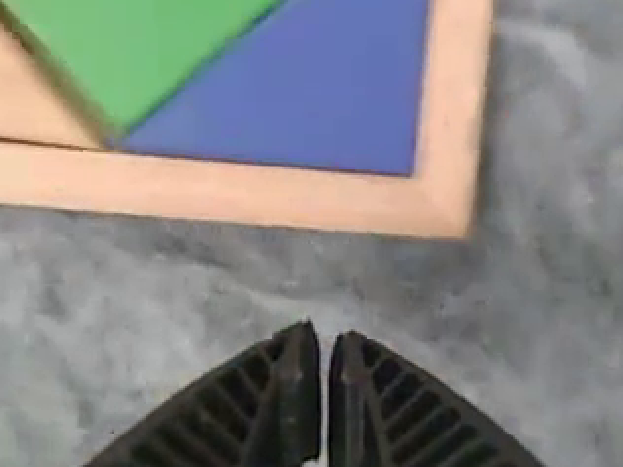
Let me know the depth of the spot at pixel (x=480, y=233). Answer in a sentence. Seen from the camera, the spot at pixel (x=480, y=233) lies at a depth of 15.7 centimetres.
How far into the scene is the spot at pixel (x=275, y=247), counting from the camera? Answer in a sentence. Looking through the camera, the spot at pixel (x=275, y=247) is about 15.8 centimetres away.
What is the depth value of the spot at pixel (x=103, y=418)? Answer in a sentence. The camera is separated from the spot at pixel (x=103, y=418) by 16.4 centimetres.
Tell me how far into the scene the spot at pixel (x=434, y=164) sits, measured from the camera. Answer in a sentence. From the viewpoint of this photo, the spot at pixel (x=434, y=164) is 14.9 centimetres away.
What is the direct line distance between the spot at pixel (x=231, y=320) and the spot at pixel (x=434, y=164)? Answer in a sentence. A string stretched from the spot at pixel (x=231, y=320) to the spot at pixel (x=434, y=164) would measure 4.6 centimetres.
